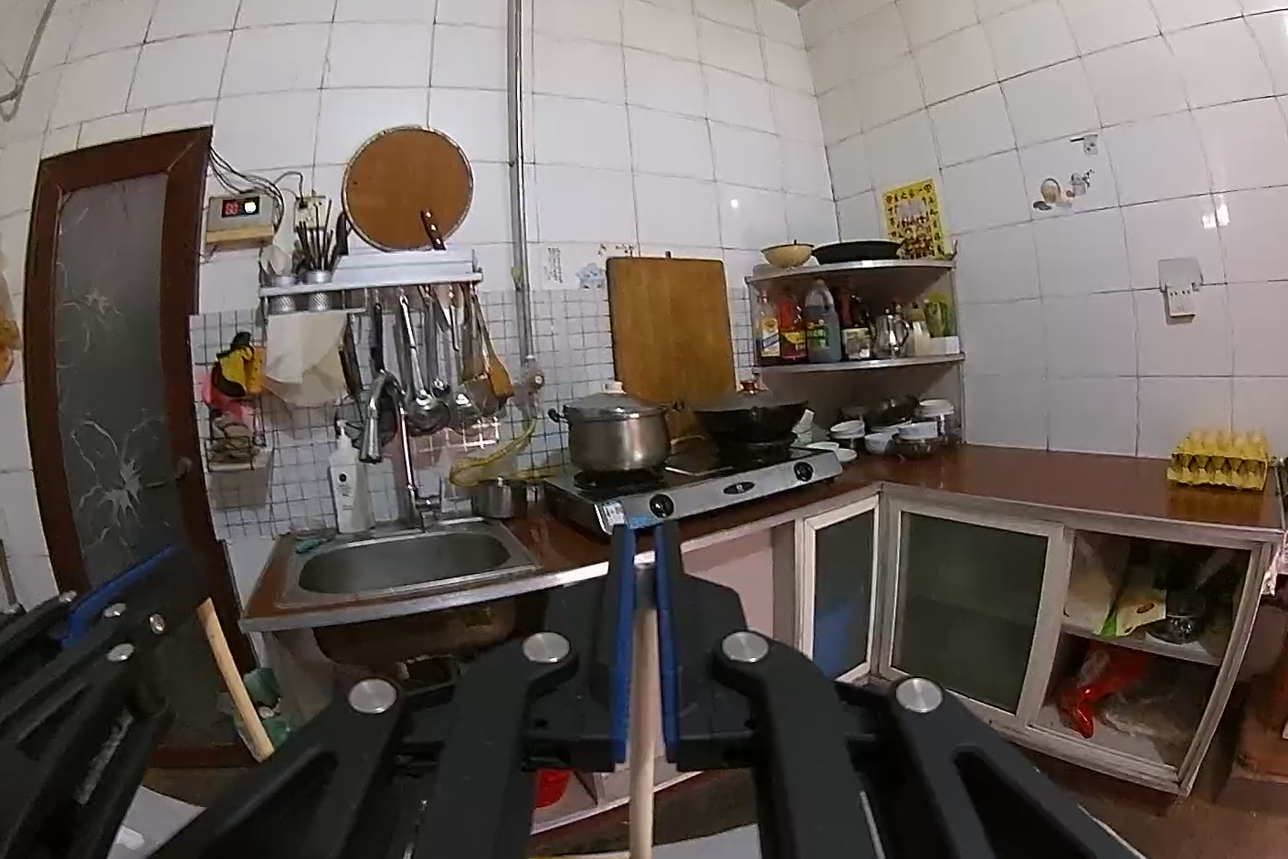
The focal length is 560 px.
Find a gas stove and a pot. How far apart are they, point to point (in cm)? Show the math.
Gas stove: pixel (696, 482), depth ≈ 126.2 cm
Pot: pixel (616, 431), depth ≈ 126.4 cm
Offset across the image ≈ 21.5 cm
Depth offset = 126.4 - 126.2 = 0.2 cm
Straight-line distance = √(offset across the image² + depth offset²) = √(21.5² + 0.2²) = 21.5 cm
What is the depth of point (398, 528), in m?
1.28
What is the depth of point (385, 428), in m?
1.26
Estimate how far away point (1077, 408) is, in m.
1.36
